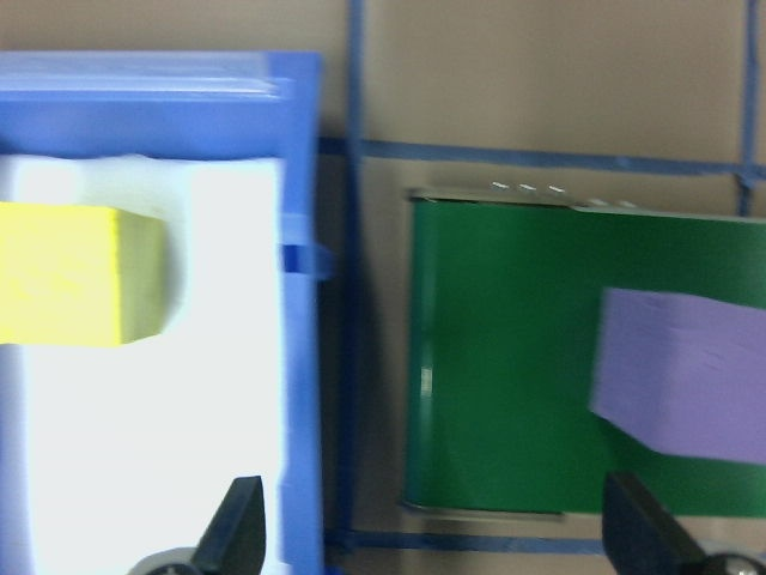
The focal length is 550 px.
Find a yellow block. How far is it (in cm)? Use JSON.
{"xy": [80, 266], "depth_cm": 25.0}
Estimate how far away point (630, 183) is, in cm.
33.3
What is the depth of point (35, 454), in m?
0.29
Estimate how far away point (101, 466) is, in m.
0.29
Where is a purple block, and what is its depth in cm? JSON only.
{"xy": [706, 404], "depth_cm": 25.3}
